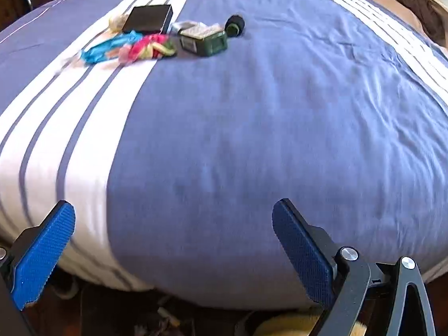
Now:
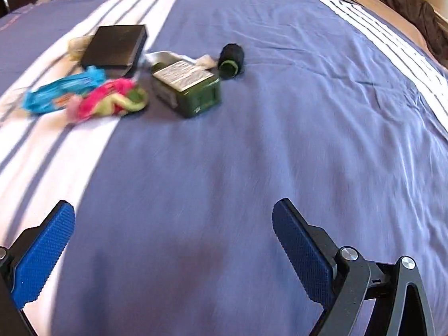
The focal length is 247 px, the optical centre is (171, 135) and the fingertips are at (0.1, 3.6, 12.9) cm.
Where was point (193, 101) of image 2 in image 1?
[208, 45]
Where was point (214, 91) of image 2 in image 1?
[222, 40]
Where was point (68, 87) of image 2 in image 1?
[116, 44]
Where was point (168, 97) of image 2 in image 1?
[190, 45]
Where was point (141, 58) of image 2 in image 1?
[169, 26]
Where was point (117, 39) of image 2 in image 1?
[150, 14]
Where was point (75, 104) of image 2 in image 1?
[127, 49]
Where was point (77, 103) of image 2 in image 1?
[128, 49]
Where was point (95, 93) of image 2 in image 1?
[141, 42]
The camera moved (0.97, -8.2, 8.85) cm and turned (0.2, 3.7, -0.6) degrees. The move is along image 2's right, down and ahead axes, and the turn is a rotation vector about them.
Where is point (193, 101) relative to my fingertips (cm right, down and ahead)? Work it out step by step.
Match in image 1: (208, 45)
Lens distortion: too large to triangulate
Depth by eye ≈ 20.5 cm
Right of the camera = (x - centre x) * depth / focal length = (193 - 171) * 20.5 / 247 = 1.8 cm
Down from the camera = (y - centre y) * depth / focal length = (101 - 135) * 20.5 / 247 = -2.8 cm
From the fingertips = (right, down, depth) - fingertips = (1.8, -2.8, 20.5) - (0.1, 3.6, 12.9) = (1.7, -6.4, 7.6) cm
Is that point where the fingertips would close? no
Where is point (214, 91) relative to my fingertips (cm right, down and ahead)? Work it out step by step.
Match in image 1: (222, 40)
Lens distortion: too large to triangulate
Depth by eye ≈ 21.2 cm
Right of the camera = (x - centre x) * depth / focal length = (214 - 171) * 21.2 / 247 = 3.7 cm
Down from the camera = (y - centre y) * depth / focal length = (91 - 135) * 21.2 / 247 = -3.8 cm
From the fingertips = (right, down, depth) - fingertips = (3.7, -3.8, 21.2) - (0.1, 3.6, 12.9) = (3.6, -7.4, 8.3) cm
Is that point where the fingertips would close? no
